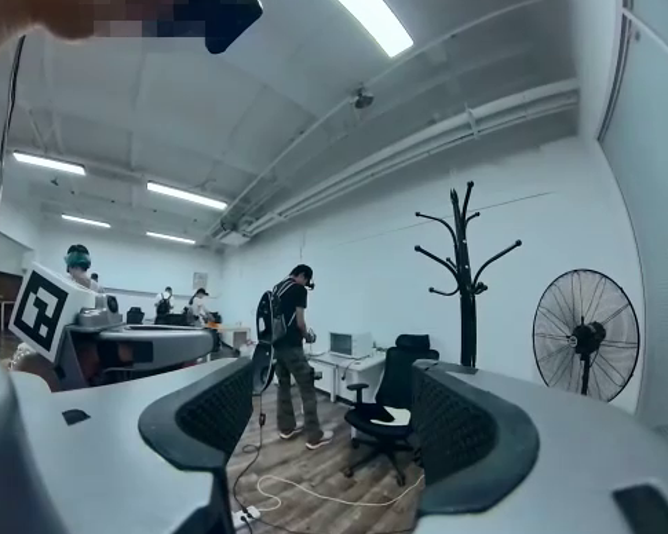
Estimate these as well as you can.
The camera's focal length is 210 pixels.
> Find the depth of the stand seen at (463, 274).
roughly 0.65 metres
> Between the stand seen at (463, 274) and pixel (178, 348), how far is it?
roughly 0.77 metres
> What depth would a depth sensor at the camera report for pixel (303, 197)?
roughly 2.64 metres
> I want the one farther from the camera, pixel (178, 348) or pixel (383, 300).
pixel (383, 300)
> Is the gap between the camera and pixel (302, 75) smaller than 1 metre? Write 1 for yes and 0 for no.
0
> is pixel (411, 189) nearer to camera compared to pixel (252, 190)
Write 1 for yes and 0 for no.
1
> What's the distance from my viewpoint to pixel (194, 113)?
roughly 2.00 metres
